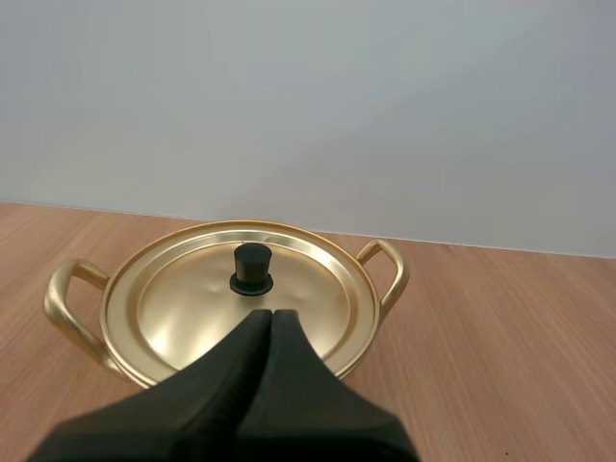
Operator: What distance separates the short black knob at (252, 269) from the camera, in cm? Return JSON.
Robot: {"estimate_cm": 21.3}
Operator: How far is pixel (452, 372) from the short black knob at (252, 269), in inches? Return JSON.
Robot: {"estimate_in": 7.3}
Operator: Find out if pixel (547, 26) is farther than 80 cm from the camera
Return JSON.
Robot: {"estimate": false}
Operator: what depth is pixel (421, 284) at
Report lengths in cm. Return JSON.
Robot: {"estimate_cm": 38.4}
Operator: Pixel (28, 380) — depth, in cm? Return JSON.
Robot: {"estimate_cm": 24.0}
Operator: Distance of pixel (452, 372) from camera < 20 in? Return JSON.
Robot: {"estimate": true}
